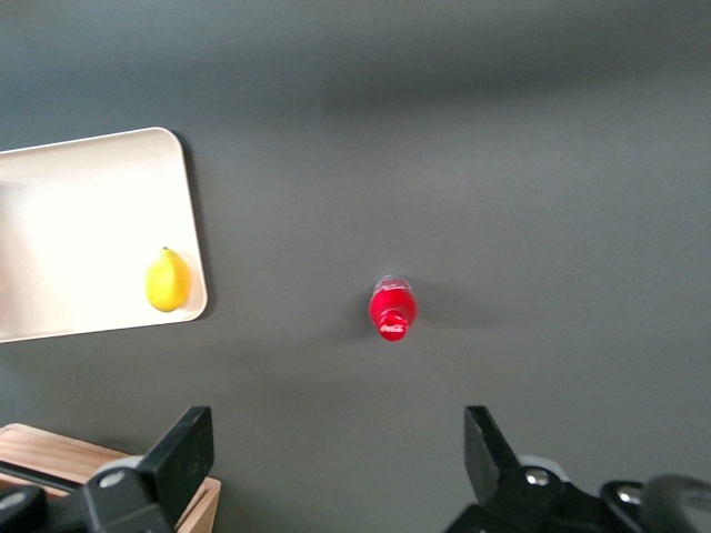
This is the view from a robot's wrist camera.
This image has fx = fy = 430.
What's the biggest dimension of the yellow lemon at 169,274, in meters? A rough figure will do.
0.08 m
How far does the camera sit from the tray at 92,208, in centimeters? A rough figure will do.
60 cm
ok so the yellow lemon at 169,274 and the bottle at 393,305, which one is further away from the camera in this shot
the yellow lemon
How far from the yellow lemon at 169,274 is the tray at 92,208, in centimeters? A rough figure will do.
16 cm
